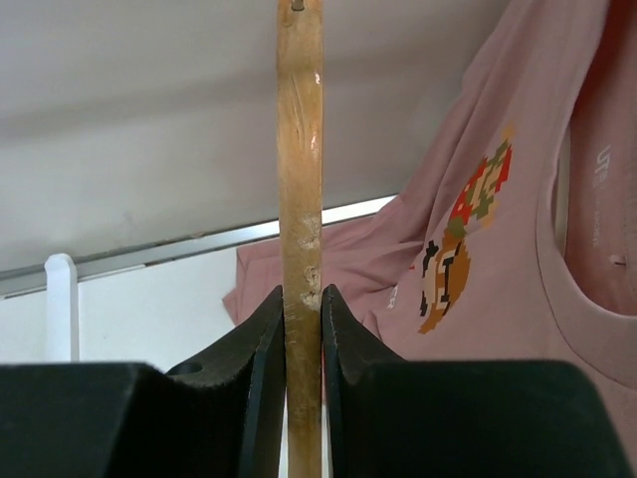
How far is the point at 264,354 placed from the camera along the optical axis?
3.29 inches

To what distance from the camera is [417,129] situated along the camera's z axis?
1.604ft

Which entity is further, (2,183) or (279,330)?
(2,183)

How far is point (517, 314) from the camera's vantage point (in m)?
0.217

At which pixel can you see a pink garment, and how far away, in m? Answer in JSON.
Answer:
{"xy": [478, 250], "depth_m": 0.300}

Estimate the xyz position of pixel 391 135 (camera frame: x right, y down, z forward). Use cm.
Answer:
(8.8, -13.1, 48.6)

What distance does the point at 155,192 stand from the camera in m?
0.475

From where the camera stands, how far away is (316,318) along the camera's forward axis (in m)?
0.115

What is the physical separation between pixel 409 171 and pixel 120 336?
0.443 m

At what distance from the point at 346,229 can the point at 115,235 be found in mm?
314

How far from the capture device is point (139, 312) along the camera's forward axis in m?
0.508

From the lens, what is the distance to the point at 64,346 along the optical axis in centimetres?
47.1

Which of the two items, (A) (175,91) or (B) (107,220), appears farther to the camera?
(B) (107,220)

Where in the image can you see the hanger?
(301, 149)

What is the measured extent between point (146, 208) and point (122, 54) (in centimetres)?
21.7

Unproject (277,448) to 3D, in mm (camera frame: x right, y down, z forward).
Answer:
(-11, 52, 99)

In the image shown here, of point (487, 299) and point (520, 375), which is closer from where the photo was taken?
point (520, 375)

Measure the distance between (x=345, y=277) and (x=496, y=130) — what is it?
0.781 feet

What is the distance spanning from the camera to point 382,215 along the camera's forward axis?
1.783ft
